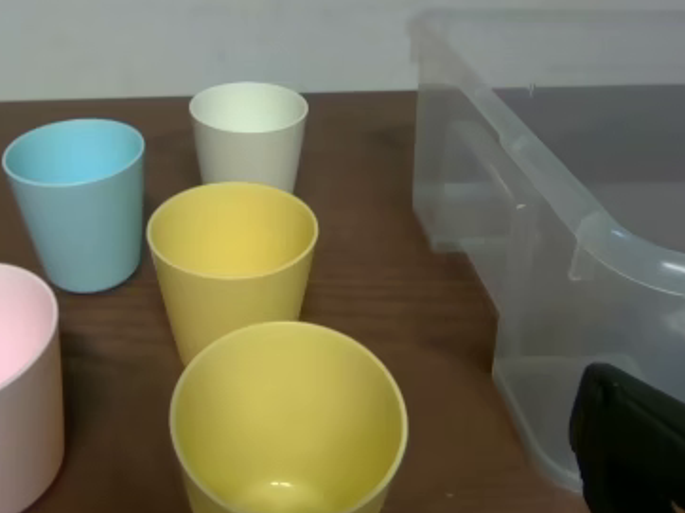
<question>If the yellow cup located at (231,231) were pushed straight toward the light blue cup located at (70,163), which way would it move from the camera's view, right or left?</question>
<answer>left</answer>
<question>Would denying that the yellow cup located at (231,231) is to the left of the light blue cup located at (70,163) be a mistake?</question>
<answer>no</answer>
